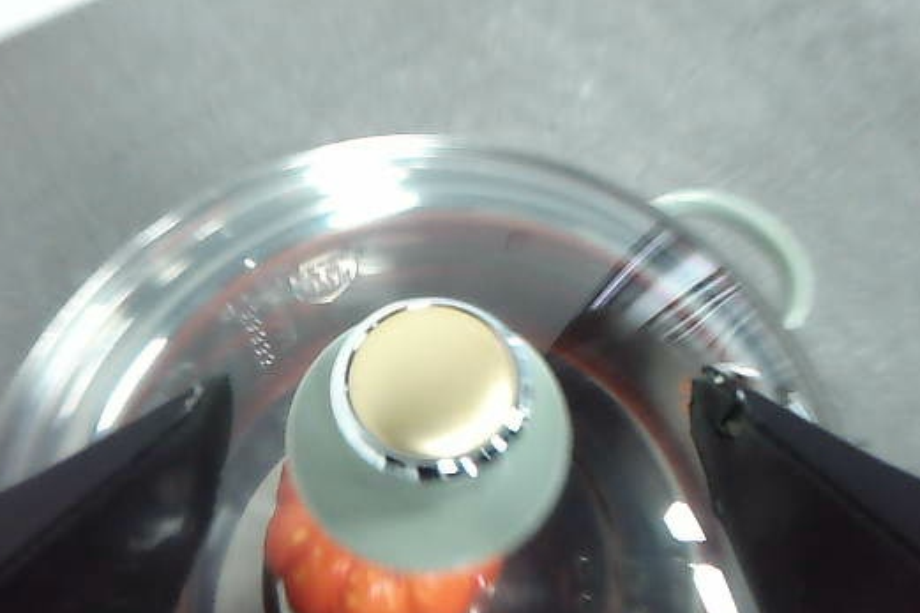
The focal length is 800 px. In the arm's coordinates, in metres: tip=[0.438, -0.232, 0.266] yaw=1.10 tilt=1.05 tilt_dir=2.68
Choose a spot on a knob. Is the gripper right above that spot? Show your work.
Knob: pixel (429, 444)
Spot straight below the gripper: (471, 555)
Offset right in the picture ≈ -0.009 m
Offset up in the picture ≈ 0.017 m
Picture right, in the arm's axes = (cos(yaw), sin(yaw)) = (cos(1.10), sin(1.10)) = (0.454, 0.891)
Picture up, in the arm's axes = (-sin(yaw), cos(yaw)) = (-0.891, 0.454)
Move = offset right × picture right + offset up × picture up = -0.009 × (0.454, 0.891) + 0.017 × (-0.891, 0.454) = (-0.019, 0.000) m
Goal = tip + move = (0.438, -0.232) + (-0.019, 0.000) = (0.419, -0.232) m
Distance to move = √((-0.019)² + 0.000²) = 0.019 m
Lined up (within 0.02 m)? 0.019 < 0.02, so yes
